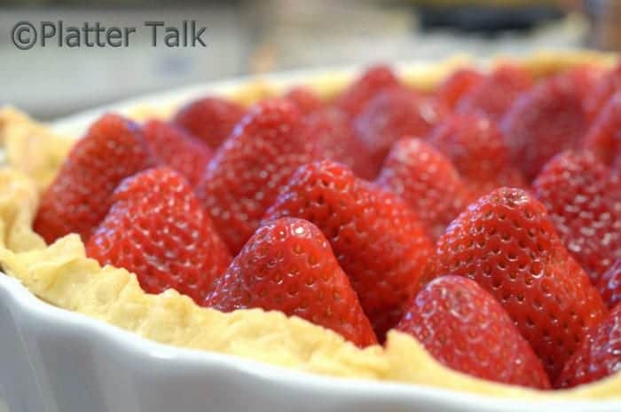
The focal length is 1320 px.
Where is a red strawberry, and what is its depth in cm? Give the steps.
Location: (523, 271)
Edge pixels: (470, 205), (580, 340)
Apparent size = sqrt((580 - 470)^2 + (340 - 205)^2) = 174 px
True size: about 3.5 cm
Distance from the camera = focal length * true size / apparent size = 1320 * 3.5 / 174 = 26.6 cm
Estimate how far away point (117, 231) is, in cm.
29.4
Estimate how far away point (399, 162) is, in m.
0.34
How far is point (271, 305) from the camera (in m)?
0.26
